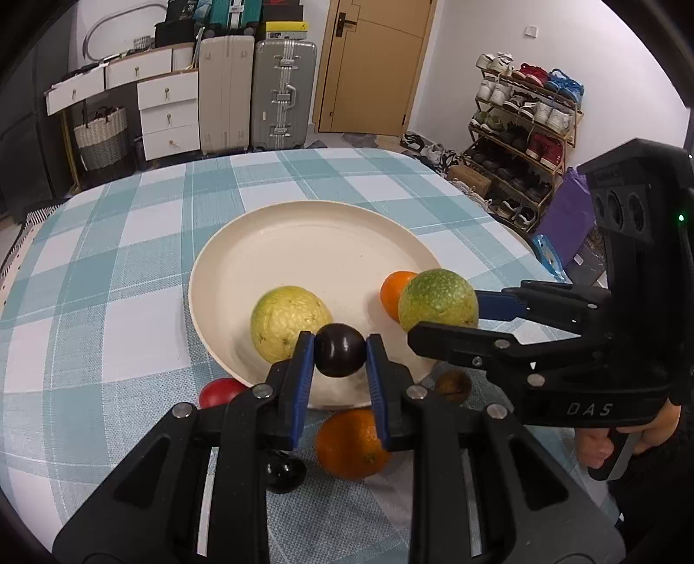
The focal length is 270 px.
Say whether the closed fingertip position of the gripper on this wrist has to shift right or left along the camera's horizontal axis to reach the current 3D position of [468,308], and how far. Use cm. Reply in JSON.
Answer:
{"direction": "right", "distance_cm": 6.8}

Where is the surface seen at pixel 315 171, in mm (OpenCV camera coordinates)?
(-34, -147, 372)

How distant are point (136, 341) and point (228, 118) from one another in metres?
1.46

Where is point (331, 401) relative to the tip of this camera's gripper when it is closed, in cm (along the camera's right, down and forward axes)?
(-0.4, 3.7, 0.6)

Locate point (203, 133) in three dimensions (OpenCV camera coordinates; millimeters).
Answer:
(-757, -769, 1199)

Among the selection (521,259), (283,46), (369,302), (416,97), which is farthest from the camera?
(416,97)

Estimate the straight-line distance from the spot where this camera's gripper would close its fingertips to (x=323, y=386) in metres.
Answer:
0.04

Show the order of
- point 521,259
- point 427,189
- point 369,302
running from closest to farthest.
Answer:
point 369,302
point 521,259
point 427,189

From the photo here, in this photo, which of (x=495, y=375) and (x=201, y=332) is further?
(x=201, y=332)

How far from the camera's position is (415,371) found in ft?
0.51

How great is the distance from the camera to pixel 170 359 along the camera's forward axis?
0.483 feet

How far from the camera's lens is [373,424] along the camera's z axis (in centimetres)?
11.2

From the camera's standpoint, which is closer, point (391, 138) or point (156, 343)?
point (156, 343)

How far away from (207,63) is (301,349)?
4.943 feet

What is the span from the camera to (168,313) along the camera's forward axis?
0.17 m

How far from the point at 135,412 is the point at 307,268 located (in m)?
0.17

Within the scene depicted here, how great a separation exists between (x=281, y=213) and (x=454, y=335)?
0.627ft

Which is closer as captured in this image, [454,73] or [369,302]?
[369,302]

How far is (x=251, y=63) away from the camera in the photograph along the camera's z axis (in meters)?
1.03

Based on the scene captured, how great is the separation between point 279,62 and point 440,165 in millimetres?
1260

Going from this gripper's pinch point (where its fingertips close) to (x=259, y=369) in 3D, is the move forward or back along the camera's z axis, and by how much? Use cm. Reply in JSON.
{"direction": "forward", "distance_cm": 1.9}

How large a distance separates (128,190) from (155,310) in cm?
24.5

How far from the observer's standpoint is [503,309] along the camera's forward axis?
0.485ft

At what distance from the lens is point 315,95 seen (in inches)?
67.58

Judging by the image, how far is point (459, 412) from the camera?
7.1 centimetres

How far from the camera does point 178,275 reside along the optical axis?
0.651ft

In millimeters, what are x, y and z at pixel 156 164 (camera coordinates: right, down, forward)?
(-1076, -632, 1203)
